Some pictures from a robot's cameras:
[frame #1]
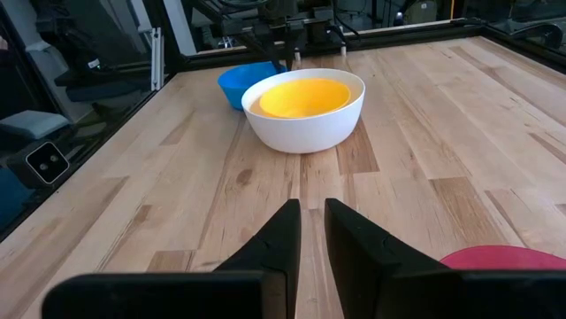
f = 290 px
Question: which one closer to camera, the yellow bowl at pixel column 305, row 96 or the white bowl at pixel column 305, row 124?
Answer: the white bowl

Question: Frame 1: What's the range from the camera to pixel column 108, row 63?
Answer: 77.6 centimetres

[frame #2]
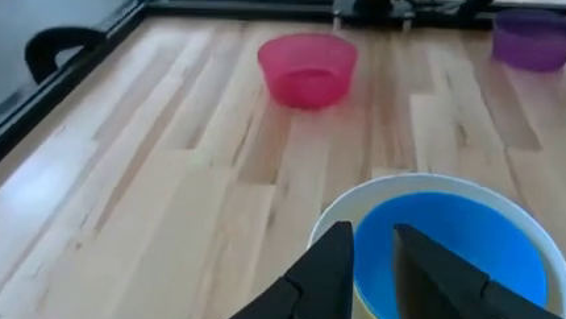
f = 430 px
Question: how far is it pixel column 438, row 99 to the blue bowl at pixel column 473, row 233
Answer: 26.3 centimetres

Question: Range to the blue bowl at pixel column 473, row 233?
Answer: 29.6 centimetres

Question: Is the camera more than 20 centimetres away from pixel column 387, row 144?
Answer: yep

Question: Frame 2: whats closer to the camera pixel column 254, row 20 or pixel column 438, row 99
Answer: pixel column 438, row 99

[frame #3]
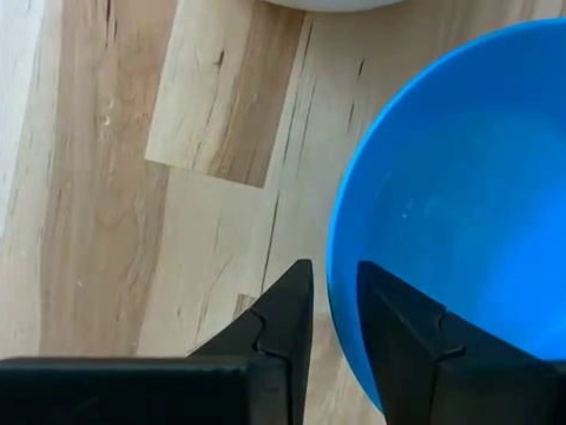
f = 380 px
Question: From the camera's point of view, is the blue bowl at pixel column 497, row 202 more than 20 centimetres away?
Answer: nope

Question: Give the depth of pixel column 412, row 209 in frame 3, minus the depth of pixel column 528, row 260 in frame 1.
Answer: -2.7 centimetres

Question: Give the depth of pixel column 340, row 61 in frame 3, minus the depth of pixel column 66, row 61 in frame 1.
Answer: -59.4 centimetres

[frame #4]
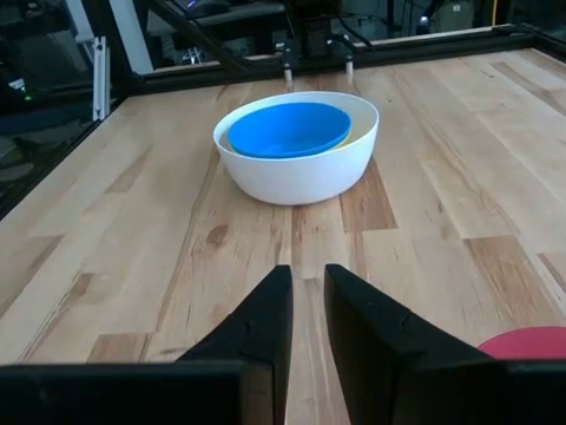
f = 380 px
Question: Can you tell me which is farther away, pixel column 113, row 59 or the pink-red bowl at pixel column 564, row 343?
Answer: pixel column 113, row 59

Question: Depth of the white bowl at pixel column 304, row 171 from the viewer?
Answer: 31.7 centimetres

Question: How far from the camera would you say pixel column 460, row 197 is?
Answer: 33.7 centimetres

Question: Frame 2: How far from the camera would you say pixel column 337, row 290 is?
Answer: 6.8 centimetres

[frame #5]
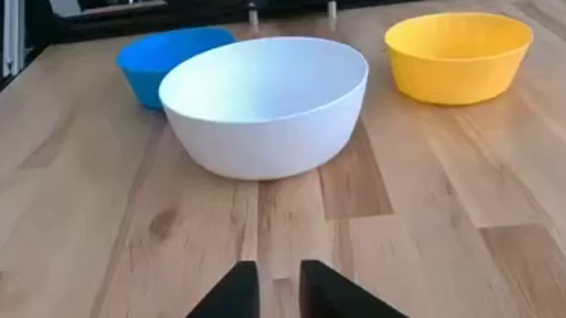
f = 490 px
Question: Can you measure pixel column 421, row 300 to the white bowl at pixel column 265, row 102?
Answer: 23.7 centimetres

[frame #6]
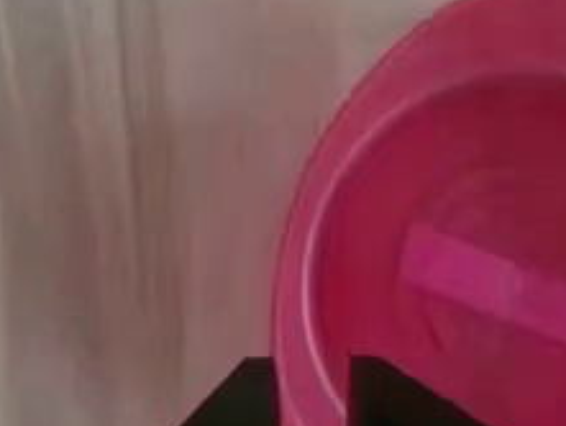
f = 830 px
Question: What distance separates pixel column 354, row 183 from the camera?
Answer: 17.0 centimetres

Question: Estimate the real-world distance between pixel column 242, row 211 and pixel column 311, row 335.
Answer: 2.9 centimetres

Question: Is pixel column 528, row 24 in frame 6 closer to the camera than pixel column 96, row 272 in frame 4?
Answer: yep

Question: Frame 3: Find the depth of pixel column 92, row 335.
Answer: 15.5 centimetres

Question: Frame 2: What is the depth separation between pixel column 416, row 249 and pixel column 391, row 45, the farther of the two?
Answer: 56.2 centimetres

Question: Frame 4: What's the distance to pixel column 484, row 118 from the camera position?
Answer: 45.6 centimetres

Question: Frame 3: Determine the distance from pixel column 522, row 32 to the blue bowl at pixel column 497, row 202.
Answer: 6.3 centimetres

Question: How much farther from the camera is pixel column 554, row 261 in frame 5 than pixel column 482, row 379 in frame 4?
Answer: 23.6 centimetres

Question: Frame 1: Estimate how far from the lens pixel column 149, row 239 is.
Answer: 27.6 centimetres

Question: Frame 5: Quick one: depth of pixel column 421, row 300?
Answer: 25.7 centimetres

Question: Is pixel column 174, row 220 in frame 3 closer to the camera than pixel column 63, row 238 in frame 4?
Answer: yep

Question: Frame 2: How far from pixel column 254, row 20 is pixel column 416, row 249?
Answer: 71.0 centimetres

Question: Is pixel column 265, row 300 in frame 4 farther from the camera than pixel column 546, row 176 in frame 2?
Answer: nope

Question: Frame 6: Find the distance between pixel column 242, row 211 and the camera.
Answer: 17.3 centimetres

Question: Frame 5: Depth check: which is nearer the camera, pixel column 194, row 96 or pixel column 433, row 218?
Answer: pixel column 433, row 218

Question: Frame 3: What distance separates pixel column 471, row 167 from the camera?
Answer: 13.7 centimetres

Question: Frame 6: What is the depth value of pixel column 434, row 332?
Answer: 17.0 centimetres

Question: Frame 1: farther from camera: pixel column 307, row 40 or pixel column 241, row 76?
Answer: pixel column 307, row 40

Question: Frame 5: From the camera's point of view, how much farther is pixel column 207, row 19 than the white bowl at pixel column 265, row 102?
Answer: 28.4 centimetres

